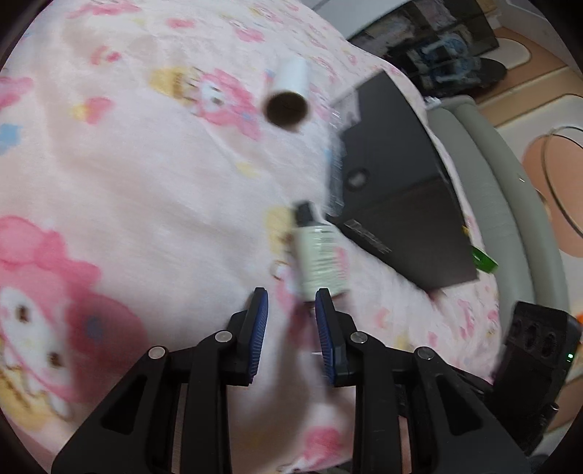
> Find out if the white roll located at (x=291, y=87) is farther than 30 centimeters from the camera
no
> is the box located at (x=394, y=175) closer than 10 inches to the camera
yes
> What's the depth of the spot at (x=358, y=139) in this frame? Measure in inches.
Roughly 9 inches.
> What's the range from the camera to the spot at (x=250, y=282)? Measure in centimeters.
It's 12 centimeters away.
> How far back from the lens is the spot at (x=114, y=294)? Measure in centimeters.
Its depth is about 7 centimeters.
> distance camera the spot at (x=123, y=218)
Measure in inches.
The camera is 3 inches from the spot at (x=123, y=218).
